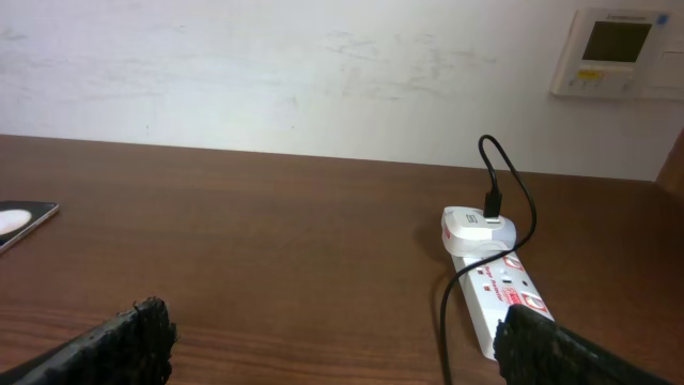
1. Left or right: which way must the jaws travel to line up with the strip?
Right
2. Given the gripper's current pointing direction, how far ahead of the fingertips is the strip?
17.4 cm
